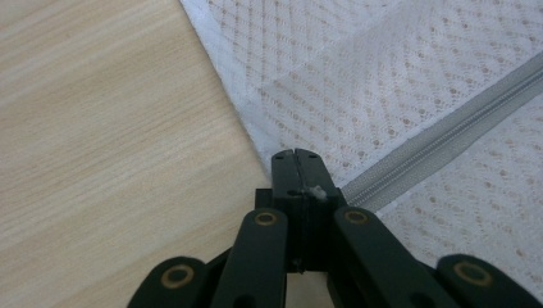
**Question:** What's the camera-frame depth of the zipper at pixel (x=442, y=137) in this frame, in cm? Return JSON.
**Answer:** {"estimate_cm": 11.7}

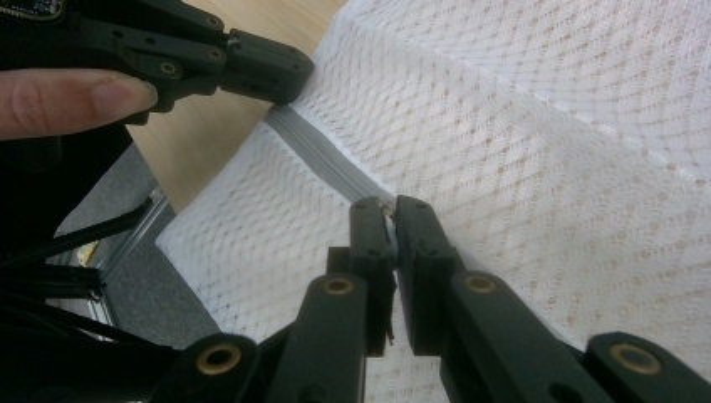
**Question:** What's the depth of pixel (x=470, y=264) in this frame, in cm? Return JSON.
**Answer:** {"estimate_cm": 12.9}

